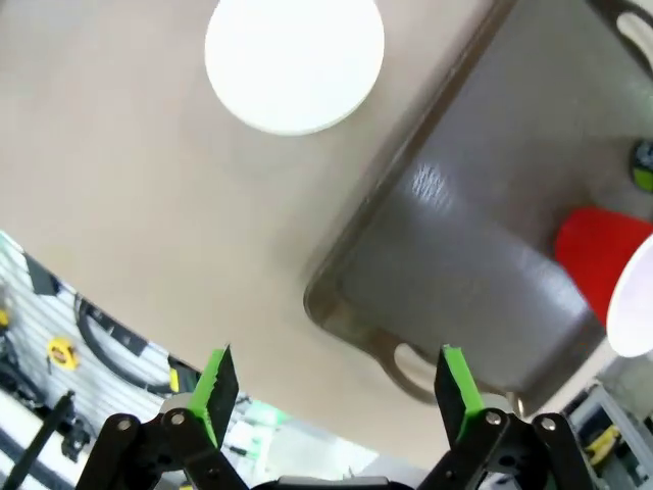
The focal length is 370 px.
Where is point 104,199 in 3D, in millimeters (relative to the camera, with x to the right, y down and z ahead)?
(-203, -49, 293)

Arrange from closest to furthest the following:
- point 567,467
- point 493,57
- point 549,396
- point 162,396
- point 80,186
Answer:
point 567,467 < point 493,57 < point 80,186 < point 549,396 < point 162,396

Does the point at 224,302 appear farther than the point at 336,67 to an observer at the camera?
Yes

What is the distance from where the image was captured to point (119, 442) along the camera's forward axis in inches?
3.08

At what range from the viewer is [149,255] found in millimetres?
310

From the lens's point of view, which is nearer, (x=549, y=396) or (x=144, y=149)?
(x=144, y=149)

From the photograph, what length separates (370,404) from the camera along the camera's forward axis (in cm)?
35.9

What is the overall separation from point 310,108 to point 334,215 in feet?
0.315

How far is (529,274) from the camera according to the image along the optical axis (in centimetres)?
29.5

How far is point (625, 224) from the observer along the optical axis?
7.86 inches

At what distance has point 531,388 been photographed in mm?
341

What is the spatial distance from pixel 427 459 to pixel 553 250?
0.286m

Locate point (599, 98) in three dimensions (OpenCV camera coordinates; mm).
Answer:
(232, -131, 234)

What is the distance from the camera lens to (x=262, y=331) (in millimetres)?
332

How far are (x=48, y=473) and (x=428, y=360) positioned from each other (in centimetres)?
97.9

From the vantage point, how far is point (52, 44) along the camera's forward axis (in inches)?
9.38

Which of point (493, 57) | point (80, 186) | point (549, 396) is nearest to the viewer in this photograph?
point (493, 57)

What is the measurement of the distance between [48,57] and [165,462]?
366 mm

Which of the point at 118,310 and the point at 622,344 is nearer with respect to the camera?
the point at 622,344

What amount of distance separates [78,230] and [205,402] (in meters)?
0.299

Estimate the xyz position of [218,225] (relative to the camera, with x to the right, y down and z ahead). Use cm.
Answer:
(-9.0, -2.3, 29.7)

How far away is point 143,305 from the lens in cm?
33.0

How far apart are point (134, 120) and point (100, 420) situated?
646mm
